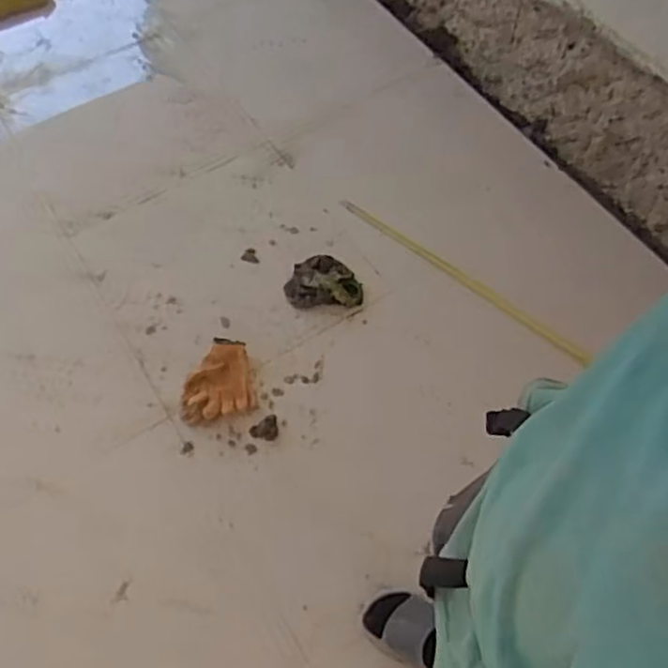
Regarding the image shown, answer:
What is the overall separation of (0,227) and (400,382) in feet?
3.57

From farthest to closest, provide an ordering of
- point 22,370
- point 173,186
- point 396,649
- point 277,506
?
point 173,186 > point 22,370 > point 277,506 > point 396,649

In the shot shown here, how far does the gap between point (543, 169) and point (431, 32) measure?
0.61m

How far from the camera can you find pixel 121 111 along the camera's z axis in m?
1.98

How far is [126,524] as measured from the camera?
1415 mm

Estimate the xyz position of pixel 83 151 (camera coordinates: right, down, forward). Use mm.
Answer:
(-685, -498, 1893)

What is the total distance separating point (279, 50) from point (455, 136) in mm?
615

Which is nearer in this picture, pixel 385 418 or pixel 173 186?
pixel 385 418

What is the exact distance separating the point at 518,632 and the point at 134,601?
1113 millimetres

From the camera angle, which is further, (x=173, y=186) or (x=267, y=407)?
(x=173, y=186)

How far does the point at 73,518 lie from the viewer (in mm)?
1411

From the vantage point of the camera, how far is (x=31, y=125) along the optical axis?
2036 mm

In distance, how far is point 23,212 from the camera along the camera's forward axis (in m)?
1.79

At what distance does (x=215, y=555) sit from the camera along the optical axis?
1387mm

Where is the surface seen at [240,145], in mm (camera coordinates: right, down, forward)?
(-259, -521, 1922)

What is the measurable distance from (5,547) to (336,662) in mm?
694

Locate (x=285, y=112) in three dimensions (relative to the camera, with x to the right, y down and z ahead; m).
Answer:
(-0.139, -0.640, 2.000)

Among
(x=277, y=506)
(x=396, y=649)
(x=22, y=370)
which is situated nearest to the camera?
(x=396, y=649)

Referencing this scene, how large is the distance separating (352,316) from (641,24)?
2.917 feet

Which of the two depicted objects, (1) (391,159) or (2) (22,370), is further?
(1) (391,159)

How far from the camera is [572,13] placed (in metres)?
1.67

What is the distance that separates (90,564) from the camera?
1370mm

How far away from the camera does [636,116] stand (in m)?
1.66
